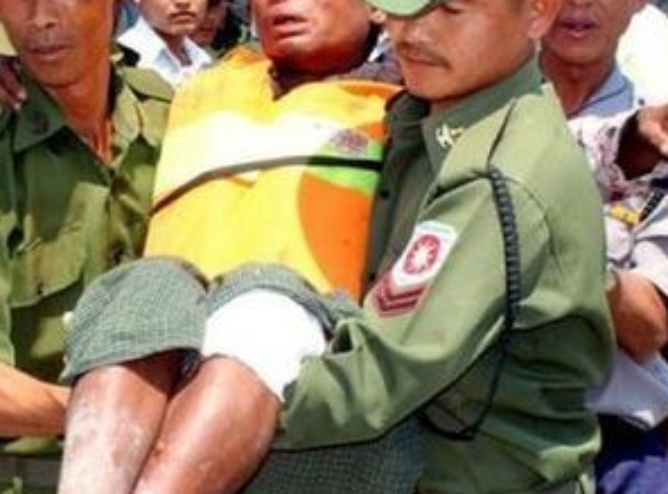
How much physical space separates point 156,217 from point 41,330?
0.30m

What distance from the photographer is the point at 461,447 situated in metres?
2.72

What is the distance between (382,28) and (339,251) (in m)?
0.51

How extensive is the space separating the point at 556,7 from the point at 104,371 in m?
0.82

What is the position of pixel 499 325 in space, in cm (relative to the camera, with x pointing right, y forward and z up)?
(21, 257, -10)

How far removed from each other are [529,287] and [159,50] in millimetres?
4610

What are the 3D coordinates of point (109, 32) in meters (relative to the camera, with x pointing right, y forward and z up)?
(-0.37, 3.30, 0.36)

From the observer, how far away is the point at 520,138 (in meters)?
2.65

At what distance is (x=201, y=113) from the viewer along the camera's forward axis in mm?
3121

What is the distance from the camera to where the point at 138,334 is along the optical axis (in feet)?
8.20

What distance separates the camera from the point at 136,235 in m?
3.28

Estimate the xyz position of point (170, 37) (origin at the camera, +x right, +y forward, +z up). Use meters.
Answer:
(-0.59, 7.20, 0.76)

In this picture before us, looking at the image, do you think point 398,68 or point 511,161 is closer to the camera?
point 511,161

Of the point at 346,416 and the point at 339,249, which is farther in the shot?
the point at 339,249

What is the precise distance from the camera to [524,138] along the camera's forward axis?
2650 mm

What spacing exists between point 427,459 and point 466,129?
0.45 m

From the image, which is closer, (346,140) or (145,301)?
(145,301)

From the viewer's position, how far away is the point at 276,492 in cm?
267

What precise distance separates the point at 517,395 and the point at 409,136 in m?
0.43

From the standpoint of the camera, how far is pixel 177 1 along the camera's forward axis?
7.23m

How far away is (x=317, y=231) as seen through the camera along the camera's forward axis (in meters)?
2.91
